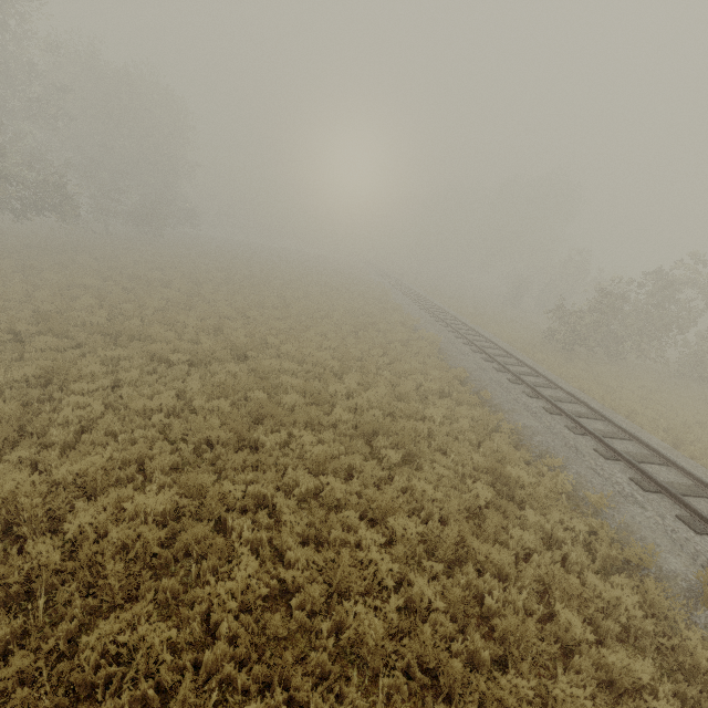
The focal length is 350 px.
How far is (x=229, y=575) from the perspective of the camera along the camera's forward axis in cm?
526

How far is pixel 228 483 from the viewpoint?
6.56 metres

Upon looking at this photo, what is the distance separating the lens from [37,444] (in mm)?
6801

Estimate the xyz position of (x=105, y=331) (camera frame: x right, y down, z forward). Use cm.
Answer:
(-858, -78, 1223)

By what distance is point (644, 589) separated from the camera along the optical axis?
5.78m

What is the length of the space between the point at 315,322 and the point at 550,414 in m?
11.1

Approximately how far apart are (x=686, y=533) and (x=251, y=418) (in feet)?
32.1

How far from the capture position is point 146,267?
77.6 feet

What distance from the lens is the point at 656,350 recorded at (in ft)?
64.9

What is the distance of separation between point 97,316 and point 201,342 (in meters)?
3.99

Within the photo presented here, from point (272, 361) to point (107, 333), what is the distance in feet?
20.3

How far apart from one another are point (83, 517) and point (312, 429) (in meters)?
5.13

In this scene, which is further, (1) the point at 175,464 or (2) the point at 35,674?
(1) the point at 175,464

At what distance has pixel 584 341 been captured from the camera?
71.2ft

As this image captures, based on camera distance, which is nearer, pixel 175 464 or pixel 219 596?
pixel 219 596

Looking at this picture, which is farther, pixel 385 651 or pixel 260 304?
pixel 260 304

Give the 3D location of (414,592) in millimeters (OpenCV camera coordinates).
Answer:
(864, 3417, 5074)

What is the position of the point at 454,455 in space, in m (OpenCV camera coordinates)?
(2.56, 2.59, 9.05)

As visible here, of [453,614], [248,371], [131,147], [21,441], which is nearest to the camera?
[453,614]

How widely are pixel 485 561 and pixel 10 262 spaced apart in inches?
978

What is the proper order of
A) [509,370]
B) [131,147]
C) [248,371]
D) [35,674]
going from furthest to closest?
1. [131,147]
2. [509,370]
3. [248,371]
4. [35,674]
